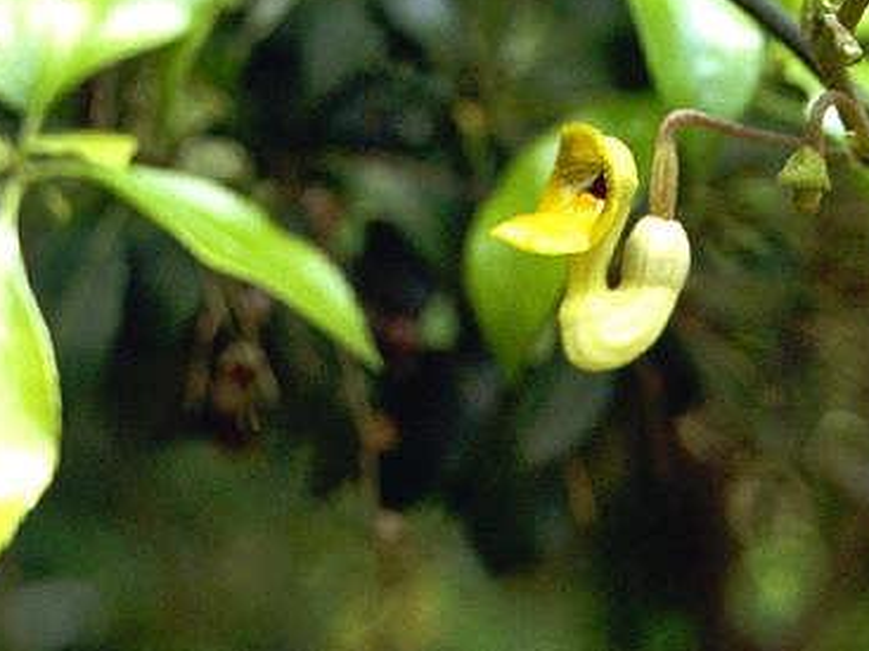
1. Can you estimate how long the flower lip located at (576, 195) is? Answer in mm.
End to end, the flower lip located at (576, 195) spans about 20 mm.
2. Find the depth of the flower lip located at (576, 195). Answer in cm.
In this image, the depth of the flower lip located at (576, 195) is roughly 38.3 cm.
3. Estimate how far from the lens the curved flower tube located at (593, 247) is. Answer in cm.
The estimated depth of the curved flower tube located at (593, 247) from the camera is 38.2 cm.
